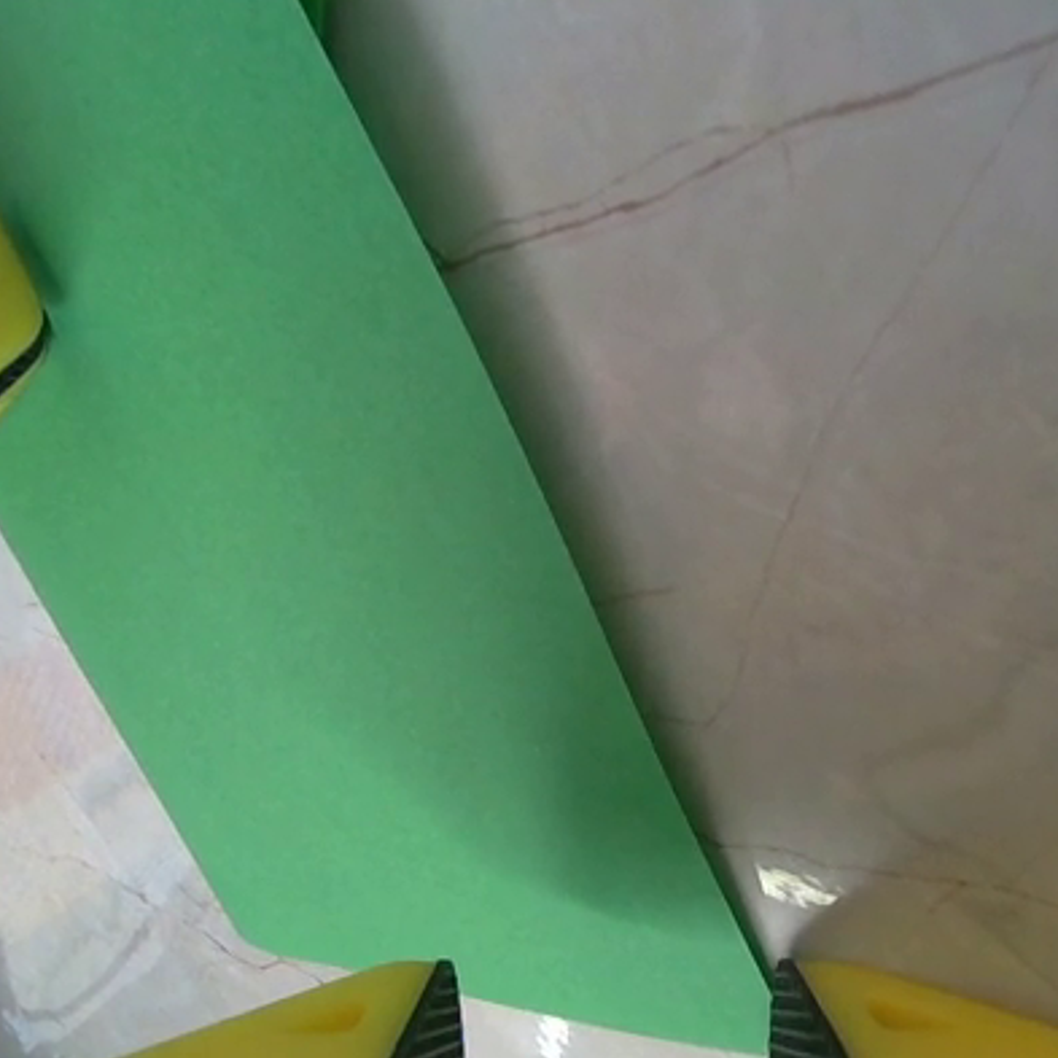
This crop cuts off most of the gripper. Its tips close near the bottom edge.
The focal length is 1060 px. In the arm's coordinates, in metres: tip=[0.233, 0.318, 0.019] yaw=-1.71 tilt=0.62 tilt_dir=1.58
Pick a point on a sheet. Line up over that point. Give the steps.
Sheet: at (289, 504)
Spot straight below the gripper: (672, 944)
Gap right in the picture ≈ -0.044 m
Gap up in the picture ≈ 0.034 m
Picture right, in the arm's axes = (cos(yaw), sin(yaw)) = (cos(-1.71), sin(-1.71)) = (-0.139, -0.990)
Picture up, in the arm's axes = (-sin(yaw), cos(yaw)) = (0.990, -0.139)
Move = gap right * picture right + gap up * picture up = -0.044 * (-0.139, -0.990) + 0.034 * (0.990, -0.139) = (0.040, 0.039) m
Target = tip + move = (0.233, 0.318) + (0.040, 0.039) = (0.273, 0.357) m
Distance to move = sqrt(0.040^2 + 0.039^2) = 0.056 m
Already lined up (within 0.02 m)? 0.056 >= 0.02, so no
